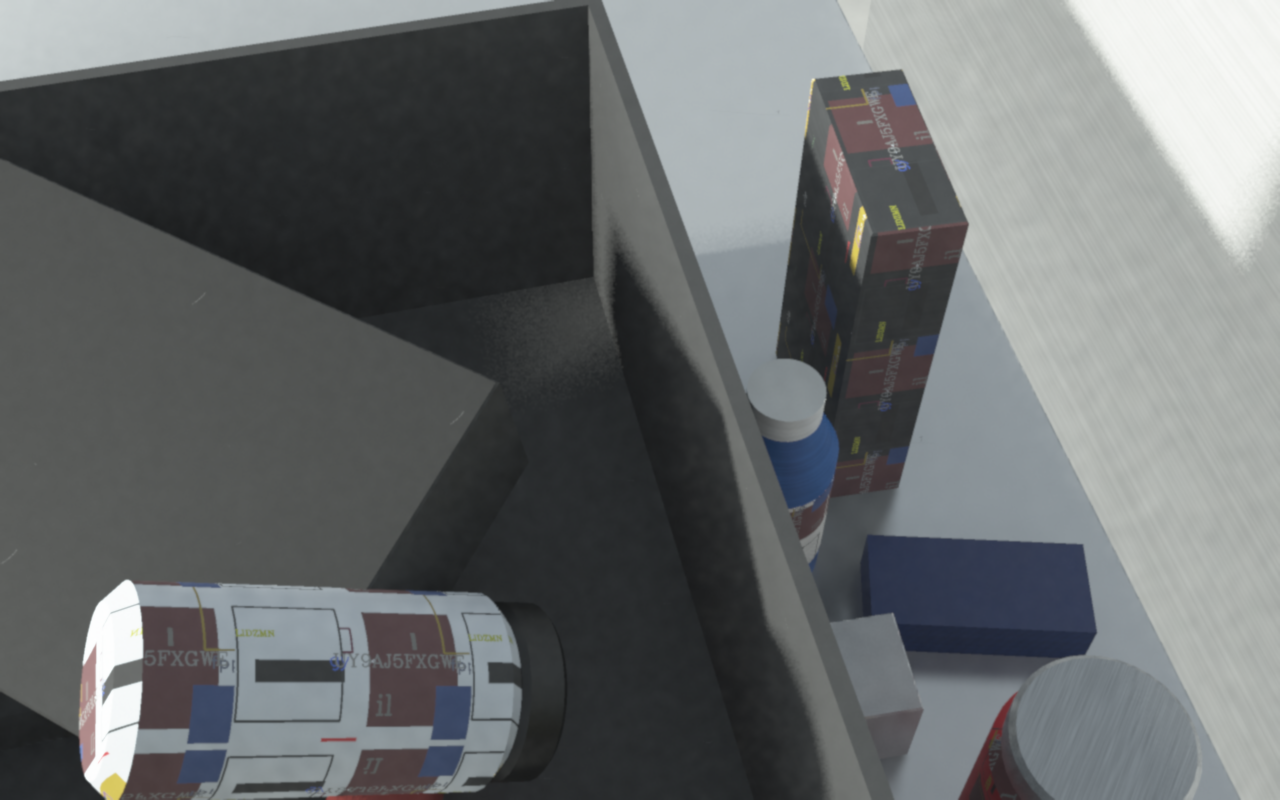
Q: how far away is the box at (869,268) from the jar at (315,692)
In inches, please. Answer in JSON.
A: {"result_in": 10.1}
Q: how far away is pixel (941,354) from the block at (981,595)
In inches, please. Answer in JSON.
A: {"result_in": 5.9}
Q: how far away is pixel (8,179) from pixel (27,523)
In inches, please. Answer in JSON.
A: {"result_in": 5.3}
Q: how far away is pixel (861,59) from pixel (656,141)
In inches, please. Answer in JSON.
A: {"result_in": 5.4}
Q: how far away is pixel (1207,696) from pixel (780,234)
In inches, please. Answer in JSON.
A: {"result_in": 19.0}
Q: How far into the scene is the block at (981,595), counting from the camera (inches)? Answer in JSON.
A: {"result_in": 24.2}
